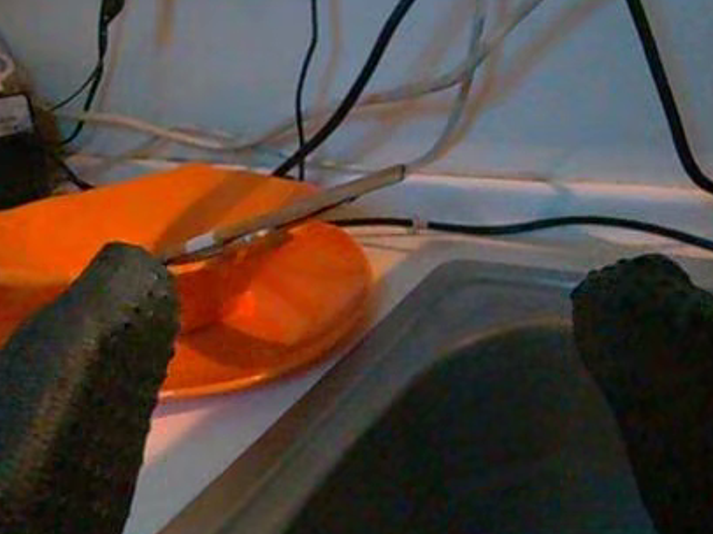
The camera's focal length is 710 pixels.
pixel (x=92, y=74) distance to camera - 23.8 in
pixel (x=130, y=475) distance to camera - 3.2 in
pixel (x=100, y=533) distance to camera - 2.8 in
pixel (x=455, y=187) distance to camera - 19.0 in
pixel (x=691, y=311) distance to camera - 3.3 in
